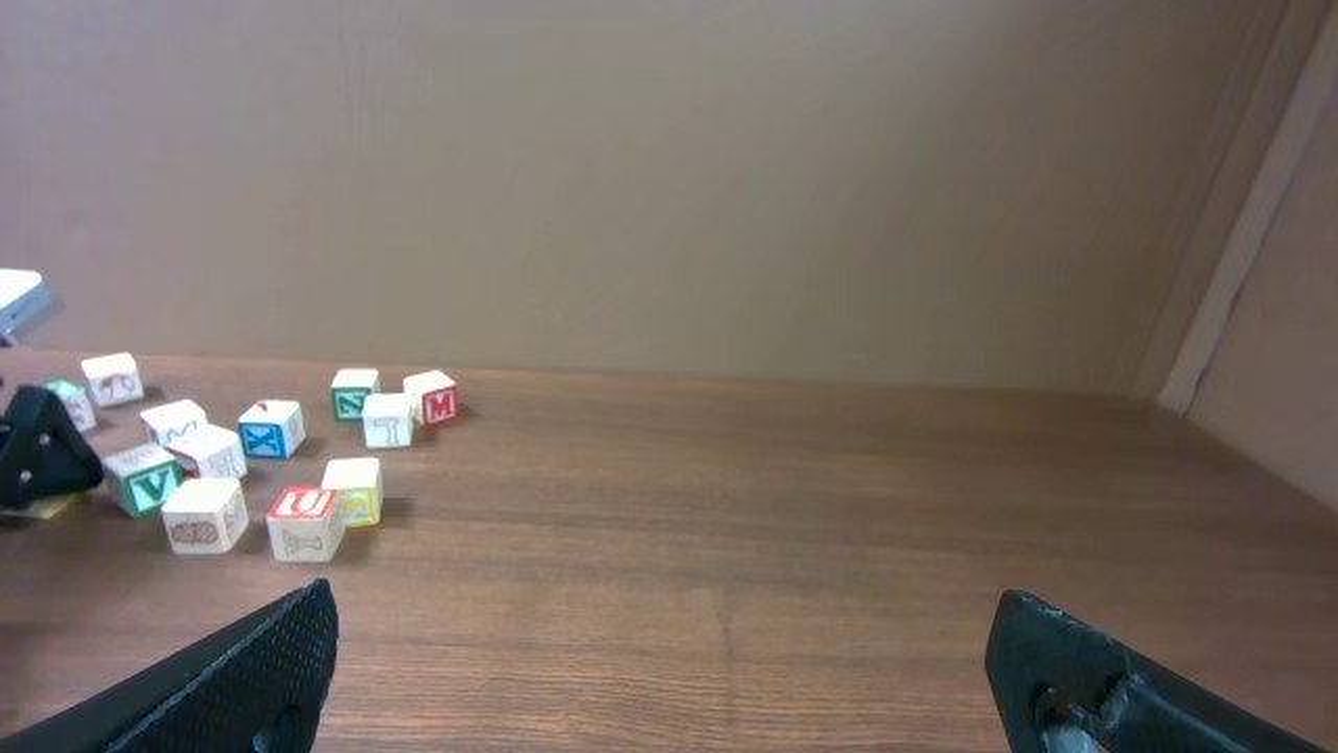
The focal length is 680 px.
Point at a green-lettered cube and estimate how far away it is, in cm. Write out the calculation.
Pixel: (141, 469)
Edge pixels: (135, 447), (155, 509)
Size in the image = sqrt((155 - 135)^2 + (509 - 447)^2) = 65 px
Actual size: about 4.0 cm
Distance from the camera = focal length * actual size / size in the image = 680 * 4.0 / 65 = 41.8 cm
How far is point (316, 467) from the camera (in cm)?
46.3
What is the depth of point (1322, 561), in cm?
45.9
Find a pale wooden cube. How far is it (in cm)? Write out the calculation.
Pixel: (205, 519)
Edge pixels: (204, 480), (204, 553)
Size in the image = 553 - 480 = 73 px
Actual size: about 4.1 cm
Distance from the camera = focal length * actual size / size in the image = 680 * 4.1 / 73 = 38.2 cm
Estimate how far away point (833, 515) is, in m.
0.46
